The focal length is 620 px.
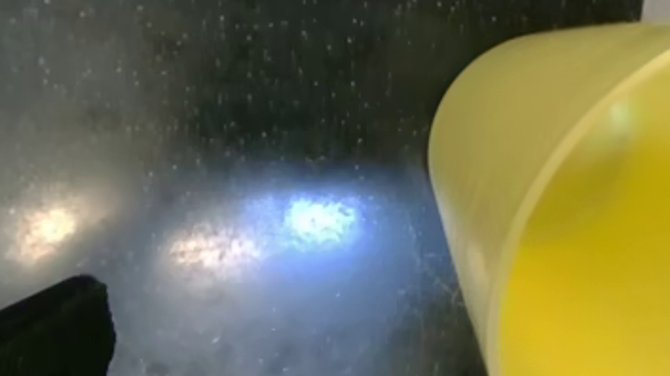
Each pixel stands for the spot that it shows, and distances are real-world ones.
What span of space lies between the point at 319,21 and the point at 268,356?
0.296ft

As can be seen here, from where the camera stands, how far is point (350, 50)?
152 mm

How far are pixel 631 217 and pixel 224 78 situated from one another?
0.353 feet

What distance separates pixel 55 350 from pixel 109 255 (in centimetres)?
7.9

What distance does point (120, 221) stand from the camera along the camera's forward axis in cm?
15.8

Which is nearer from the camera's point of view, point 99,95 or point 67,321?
point 67,321

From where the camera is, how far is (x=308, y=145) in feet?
0.52

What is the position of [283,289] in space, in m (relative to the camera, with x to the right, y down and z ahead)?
(-0.013, 0.027, 0.168)

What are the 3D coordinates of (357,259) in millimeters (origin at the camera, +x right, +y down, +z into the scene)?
(6, 19, 168)

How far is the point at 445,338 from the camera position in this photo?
17.7 centimetres

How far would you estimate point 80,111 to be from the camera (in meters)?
0.15

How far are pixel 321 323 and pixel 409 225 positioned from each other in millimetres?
36

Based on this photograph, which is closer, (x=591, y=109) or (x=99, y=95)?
(x=591, y=109)

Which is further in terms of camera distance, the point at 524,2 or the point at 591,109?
the point at 524,2

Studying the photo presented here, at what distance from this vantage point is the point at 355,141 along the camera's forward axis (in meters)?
0.16

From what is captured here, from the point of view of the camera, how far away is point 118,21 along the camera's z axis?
145 mm

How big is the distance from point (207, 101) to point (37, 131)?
0.04 meters

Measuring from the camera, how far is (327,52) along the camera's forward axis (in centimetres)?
15.2

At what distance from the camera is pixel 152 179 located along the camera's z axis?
0.16m

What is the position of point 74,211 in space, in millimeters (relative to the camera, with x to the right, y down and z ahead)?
(-64, 6, 156)

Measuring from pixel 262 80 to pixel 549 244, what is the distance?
85 mm
